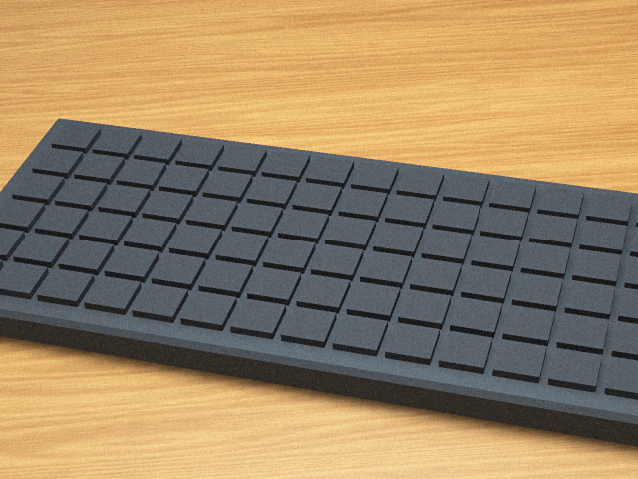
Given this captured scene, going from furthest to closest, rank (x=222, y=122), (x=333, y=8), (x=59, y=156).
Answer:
1. (x=333, y=8)
2. (x=222, y=122)
3. (x=59, y=156)

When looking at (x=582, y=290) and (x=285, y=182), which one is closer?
(x=582, y=290)

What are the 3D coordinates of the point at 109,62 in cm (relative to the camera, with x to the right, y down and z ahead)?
(-10.3, -8.7, 69.1)

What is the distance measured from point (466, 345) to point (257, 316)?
7.6 centimetres

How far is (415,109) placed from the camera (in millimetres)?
646

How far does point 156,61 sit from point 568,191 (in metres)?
0.23

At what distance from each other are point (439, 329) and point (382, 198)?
82 mm

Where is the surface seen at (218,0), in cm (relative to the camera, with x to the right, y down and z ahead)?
(-5.2, -12.5, 73.7)

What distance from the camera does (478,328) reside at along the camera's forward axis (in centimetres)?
49.9

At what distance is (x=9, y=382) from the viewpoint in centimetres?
51.1

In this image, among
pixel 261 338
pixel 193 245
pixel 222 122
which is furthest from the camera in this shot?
pixel 222 122

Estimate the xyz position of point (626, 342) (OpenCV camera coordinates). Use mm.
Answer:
(107, 36, 490)

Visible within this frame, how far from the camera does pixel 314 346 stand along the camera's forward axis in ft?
1.64

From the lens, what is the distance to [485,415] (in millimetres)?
483

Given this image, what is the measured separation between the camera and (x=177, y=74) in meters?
0.68

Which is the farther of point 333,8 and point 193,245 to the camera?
point 333,8

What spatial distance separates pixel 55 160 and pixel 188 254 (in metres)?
0.09

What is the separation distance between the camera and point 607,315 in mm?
503

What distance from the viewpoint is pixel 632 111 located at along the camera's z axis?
63.8cm

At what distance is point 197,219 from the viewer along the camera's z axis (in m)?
0.56

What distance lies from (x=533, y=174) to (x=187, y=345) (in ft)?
0.60

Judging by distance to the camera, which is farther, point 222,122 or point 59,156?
point 222,122

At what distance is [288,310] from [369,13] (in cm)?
25.1
